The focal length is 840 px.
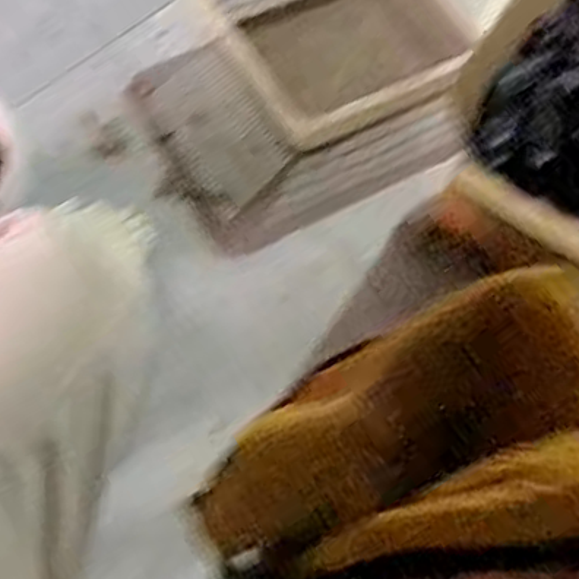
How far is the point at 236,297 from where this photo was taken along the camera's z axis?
1060 millimetres

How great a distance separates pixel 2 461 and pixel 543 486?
337 millimetres

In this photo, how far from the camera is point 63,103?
3.862ft

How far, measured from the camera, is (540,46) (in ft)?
3.00

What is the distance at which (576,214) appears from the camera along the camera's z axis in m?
0.88

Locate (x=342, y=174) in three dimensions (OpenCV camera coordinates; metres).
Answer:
(0.070, -0.154, 1.109)

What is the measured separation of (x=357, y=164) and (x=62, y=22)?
1.696ft

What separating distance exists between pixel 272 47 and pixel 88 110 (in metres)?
0.28

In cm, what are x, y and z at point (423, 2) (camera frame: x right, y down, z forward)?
(20.2, -43.4, 123.8)

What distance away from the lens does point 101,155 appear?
3.639 ft

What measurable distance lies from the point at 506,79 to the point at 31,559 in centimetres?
68.5

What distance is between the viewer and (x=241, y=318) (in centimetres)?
104.5

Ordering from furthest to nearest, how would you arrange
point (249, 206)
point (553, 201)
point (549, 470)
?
point (249, 206)
point (553, 201)
point (549, 470)

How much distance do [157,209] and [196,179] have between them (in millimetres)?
67

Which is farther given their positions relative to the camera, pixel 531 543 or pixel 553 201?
pixel 553 201

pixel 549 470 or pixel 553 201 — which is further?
pixel 553 201

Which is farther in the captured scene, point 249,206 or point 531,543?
point 249,206

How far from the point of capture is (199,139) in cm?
113.4

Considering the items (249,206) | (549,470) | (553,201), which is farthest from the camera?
(249,206)

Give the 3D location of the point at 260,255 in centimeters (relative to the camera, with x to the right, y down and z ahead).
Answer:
(-3.8, -4.7, 108.4)

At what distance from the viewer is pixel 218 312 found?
104.9 centimetres

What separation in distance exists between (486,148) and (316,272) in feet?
0.90

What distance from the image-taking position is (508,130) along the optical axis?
895 mm
